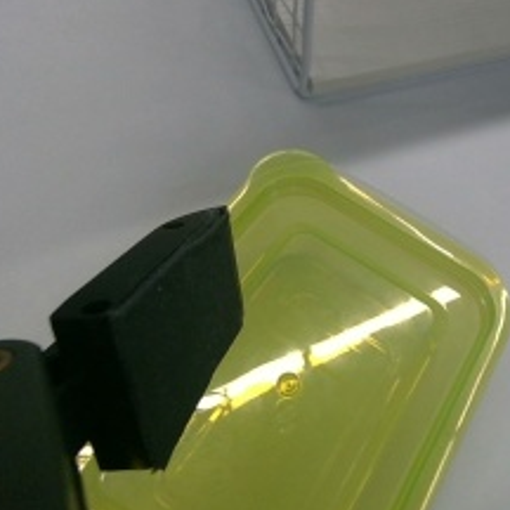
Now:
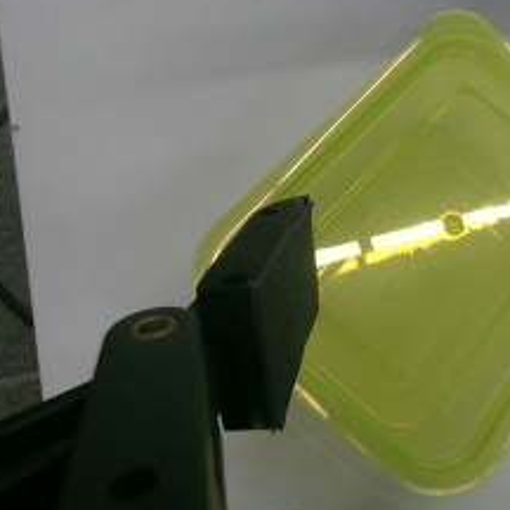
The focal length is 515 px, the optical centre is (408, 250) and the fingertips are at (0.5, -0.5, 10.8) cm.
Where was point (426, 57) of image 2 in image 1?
[255, 203]
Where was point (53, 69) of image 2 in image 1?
out of view
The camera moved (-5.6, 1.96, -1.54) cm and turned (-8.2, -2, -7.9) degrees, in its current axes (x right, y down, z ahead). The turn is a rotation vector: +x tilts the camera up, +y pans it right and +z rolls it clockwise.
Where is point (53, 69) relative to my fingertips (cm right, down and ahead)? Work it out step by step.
Match in image 1: out of view, so can't triangulate
Estimated depth ≈ 20.6 cm
Right of the camera ≈ -14.4 cm
Down from the camera ≈ -7.3 cm
From the fingertips = (right, down, depth) − fingertips = (-14.4, -7.3, 20.6) − (0.5, -0.5, 10.8) = (-14.9, -6.8, 9.8) cm
If I closed now, would that point be between the fingertips? no
